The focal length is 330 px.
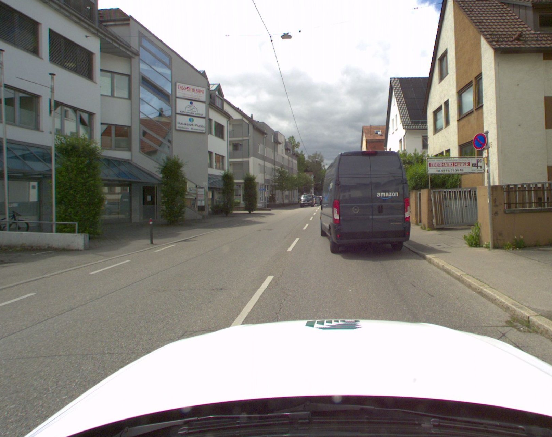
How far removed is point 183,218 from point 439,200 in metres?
14.5

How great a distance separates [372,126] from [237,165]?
2635cm

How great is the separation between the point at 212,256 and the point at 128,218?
14862 millimetres

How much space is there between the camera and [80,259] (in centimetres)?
997

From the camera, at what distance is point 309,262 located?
310 inches

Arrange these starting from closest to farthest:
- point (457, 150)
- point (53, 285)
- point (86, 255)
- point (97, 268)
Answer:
1. point (53, 285)
2. point (97, 268)
3. point (86, 255)
4. point (457, 150)

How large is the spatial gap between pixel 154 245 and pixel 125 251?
1.21 meters

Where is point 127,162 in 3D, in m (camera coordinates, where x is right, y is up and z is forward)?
(-8.82, 3.42, 21.84)

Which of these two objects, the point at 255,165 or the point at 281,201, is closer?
the point at 255,165

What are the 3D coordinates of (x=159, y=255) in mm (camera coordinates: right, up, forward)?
(-3209, -993, 10254)

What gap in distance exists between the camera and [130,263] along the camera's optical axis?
9134 mm

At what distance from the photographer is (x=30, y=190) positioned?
1635cm

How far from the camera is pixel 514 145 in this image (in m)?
12.1

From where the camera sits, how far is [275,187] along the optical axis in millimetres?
51024

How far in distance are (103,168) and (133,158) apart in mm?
8190

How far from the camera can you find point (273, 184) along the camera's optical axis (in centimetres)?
5577

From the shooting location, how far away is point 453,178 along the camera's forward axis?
553 inches

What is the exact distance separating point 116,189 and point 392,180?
1898 centimetres

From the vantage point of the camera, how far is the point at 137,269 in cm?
839

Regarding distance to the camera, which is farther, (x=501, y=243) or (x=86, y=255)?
(x=86, y=255)

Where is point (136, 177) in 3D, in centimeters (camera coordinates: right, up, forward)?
(-862, 268, 2268)

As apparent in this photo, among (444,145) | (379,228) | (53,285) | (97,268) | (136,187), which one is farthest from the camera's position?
(136,187)

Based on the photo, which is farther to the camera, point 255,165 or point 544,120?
point 255,165
